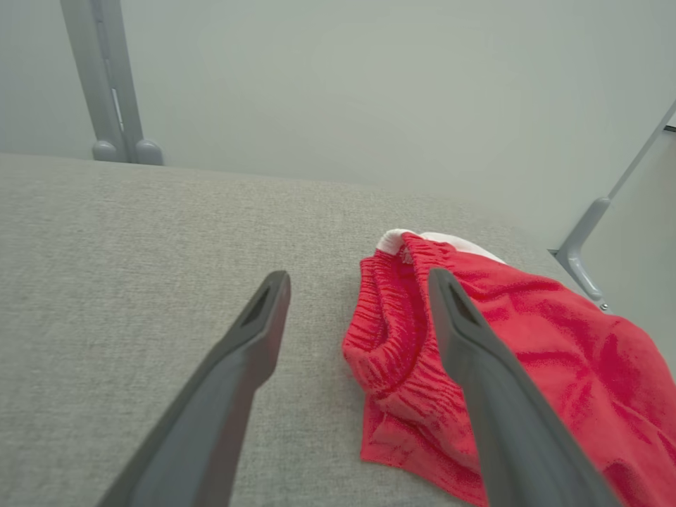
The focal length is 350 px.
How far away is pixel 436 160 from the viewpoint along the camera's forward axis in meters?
0.663

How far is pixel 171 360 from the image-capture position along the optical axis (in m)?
0.164

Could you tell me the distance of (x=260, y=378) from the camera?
0.271 ft

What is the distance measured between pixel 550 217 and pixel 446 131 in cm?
35.2

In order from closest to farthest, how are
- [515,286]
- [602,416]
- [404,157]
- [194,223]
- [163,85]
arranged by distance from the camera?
[602,416] < [515,286] < [194,223] < [163,85] < [404,157]

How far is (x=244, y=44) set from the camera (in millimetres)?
511

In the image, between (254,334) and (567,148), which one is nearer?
(254,334)

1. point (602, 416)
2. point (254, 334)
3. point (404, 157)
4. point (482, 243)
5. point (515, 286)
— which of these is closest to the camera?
point (254, 334)

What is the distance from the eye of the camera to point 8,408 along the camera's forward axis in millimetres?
136

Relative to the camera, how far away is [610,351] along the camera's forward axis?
6.76 inches

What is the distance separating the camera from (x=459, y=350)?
0.264ft

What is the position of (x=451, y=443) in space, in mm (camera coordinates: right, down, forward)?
(42, 70, 125)

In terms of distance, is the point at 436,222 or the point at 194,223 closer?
the point at 194,223

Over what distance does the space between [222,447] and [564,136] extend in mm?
786

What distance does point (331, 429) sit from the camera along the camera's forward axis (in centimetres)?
15.5

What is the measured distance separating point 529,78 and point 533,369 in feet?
1.967

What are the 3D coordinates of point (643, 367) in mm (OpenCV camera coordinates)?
(147, 55, 160)

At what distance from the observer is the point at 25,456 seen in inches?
4.93

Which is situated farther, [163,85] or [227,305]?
[163,85]

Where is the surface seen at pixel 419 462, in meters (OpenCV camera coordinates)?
(0.033, 0.086, 0.141)

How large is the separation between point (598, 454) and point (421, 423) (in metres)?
0.067

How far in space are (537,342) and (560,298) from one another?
0.044 metres

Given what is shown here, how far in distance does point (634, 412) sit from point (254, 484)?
17.0cm
